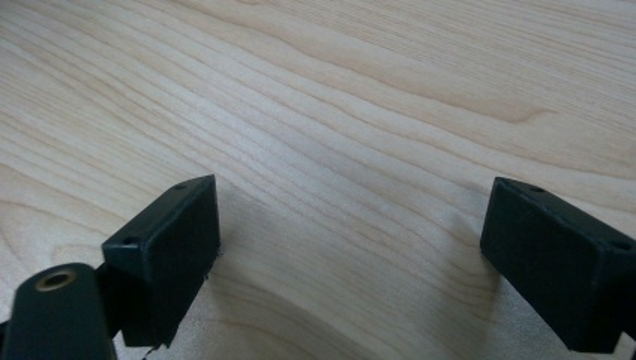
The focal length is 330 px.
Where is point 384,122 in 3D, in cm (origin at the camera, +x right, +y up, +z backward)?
(2.5, 2.2, -12.4)

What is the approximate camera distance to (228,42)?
0.144 meters

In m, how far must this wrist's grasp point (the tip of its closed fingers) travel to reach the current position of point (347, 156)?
0.015

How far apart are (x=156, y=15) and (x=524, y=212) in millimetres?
169

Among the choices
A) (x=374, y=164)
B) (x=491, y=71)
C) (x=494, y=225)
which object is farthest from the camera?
(x=491, y=71)

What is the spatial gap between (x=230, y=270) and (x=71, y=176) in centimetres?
6.8

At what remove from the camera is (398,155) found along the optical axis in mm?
117

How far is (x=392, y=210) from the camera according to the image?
10.8 cm

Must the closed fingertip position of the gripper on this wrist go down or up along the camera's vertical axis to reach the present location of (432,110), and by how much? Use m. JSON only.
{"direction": "up", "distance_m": 0.034}

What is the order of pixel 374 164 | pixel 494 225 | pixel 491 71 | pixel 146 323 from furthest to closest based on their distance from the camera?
pixel 491 71 → pixel 374 164 → pixel 494 225 → pixel 146 323

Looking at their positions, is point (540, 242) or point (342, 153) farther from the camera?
point (342, 153)

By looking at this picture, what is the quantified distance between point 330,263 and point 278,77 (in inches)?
3.08

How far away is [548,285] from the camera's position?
0.229ft

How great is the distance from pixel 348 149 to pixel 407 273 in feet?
0.154

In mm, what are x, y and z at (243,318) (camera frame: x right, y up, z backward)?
(-21, -40, -93)

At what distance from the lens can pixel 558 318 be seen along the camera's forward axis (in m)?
0.067

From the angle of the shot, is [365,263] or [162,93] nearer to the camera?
[365,263]

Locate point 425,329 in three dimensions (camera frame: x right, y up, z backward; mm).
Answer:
(31, -43, -92)

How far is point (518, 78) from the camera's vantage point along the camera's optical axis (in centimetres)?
13.4

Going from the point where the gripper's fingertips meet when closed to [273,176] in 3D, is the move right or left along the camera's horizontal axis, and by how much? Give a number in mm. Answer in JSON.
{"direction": "left", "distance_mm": 24}

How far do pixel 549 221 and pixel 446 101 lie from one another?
0.072 metres

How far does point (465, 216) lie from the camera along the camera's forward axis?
0.107 meters

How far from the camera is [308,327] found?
9.2cm

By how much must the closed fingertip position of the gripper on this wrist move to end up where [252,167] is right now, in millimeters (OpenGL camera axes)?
(-32, 11, -2)

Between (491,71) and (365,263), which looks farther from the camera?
(491,71)

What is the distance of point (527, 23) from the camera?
0.149 m

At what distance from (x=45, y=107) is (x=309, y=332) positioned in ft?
0.433
